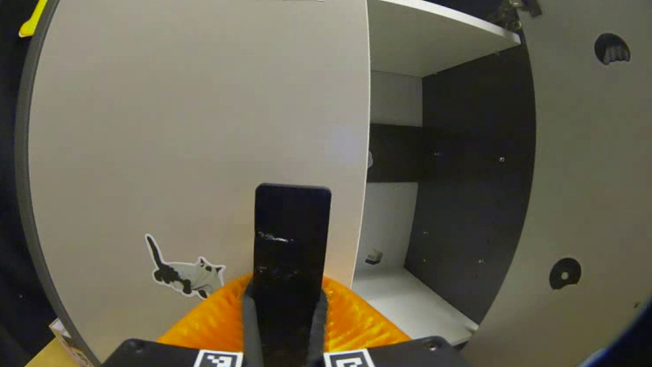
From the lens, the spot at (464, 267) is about 15.6 inches away.
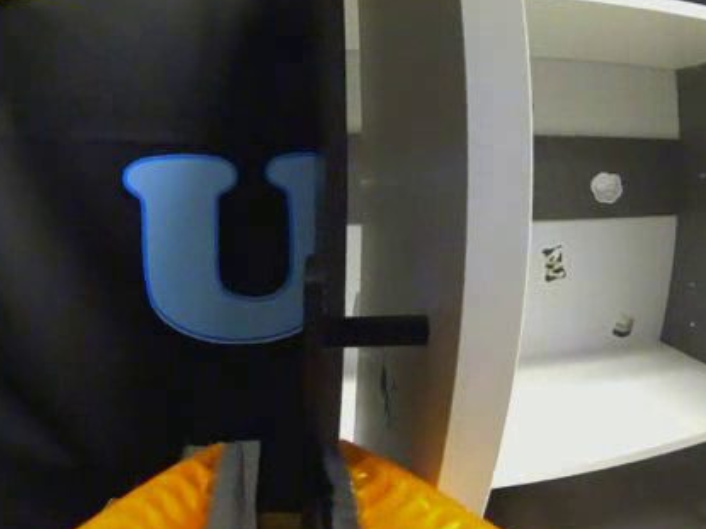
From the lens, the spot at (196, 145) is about 7.3 inches away.
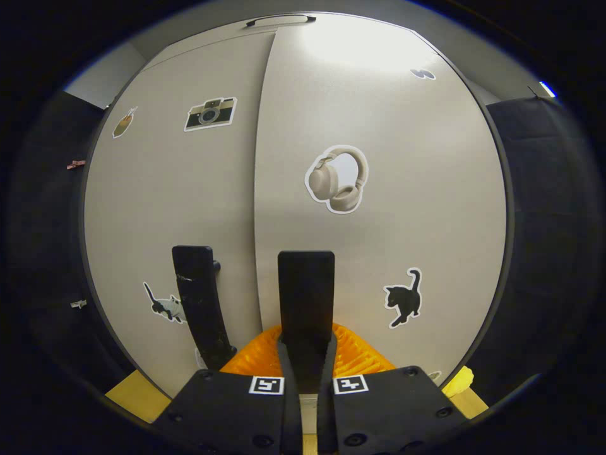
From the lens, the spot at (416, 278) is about 6.1 inches away.
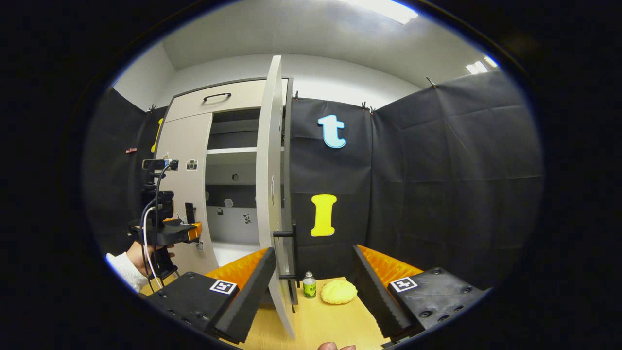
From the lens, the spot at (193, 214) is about 10.9 inches away.
